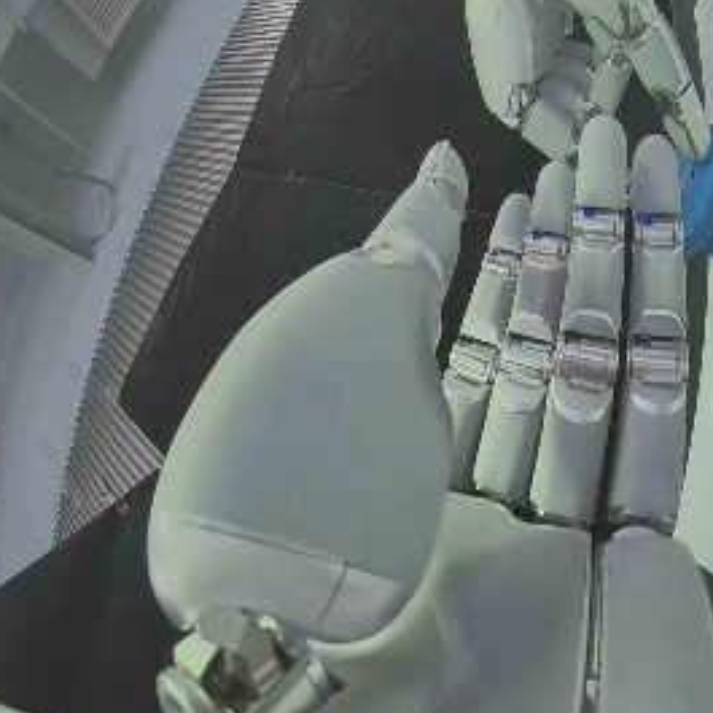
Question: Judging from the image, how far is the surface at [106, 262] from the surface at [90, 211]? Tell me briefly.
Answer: About 1.1 ft apart.

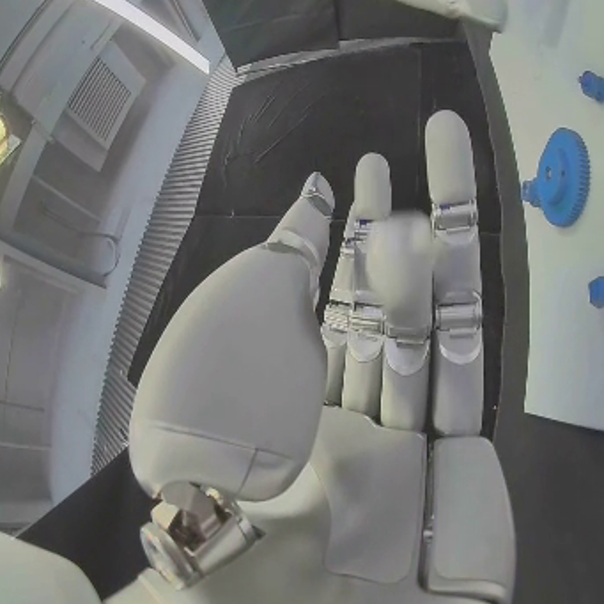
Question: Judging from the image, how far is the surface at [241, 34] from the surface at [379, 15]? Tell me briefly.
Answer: About 2.4 ft apart.

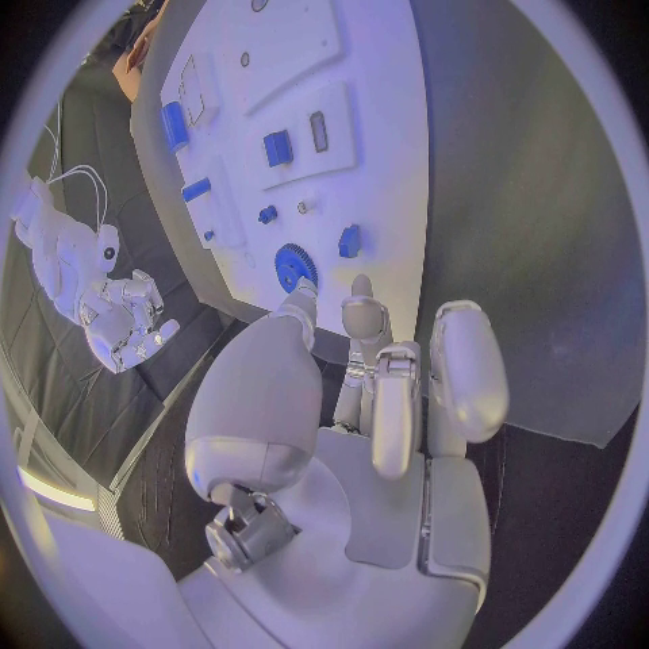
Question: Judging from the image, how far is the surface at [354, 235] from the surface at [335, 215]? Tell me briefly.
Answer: About 0.1 ft apart.

